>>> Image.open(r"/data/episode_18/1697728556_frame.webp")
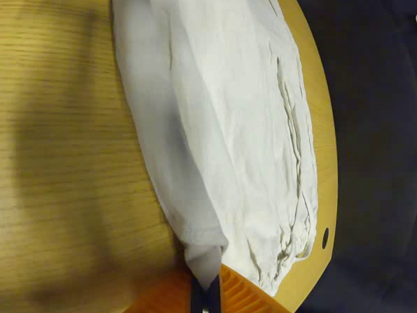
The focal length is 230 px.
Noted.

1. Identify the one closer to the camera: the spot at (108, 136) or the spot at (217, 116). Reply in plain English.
The spot at (108, 136) is nearer the lens.
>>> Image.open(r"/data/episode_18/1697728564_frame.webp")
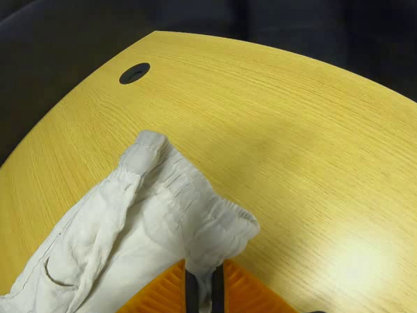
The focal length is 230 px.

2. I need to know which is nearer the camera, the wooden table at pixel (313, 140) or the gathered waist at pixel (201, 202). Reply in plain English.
The gathered waist is the nearer one.
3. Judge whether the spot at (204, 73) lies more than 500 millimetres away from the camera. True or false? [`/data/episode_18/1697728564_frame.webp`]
false
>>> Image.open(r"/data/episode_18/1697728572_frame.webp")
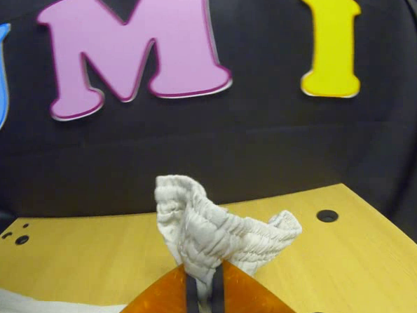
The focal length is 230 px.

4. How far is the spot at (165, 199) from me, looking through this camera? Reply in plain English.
It's 156 millimetres away.
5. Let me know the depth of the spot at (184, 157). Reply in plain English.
That's 515 millimetres.
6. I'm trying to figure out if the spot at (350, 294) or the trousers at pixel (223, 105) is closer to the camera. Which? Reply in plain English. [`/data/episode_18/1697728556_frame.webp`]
The trousers at pixel (223, 105) is closer.
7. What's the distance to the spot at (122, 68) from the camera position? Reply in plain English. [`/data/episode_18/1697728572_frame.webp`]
I'd estimate 382 millimetres.
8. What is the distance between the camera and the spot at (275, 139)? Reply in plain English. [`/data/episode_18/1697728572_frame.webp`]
522 millimetres or so.
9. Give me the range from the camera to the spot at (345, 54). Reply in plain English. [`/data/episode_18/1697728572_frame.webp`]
Somewhere near 412 millimetres.
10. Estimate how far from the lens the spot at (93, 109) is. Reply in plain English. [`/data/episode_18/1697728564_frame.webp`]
The depth is 302 millimetres.
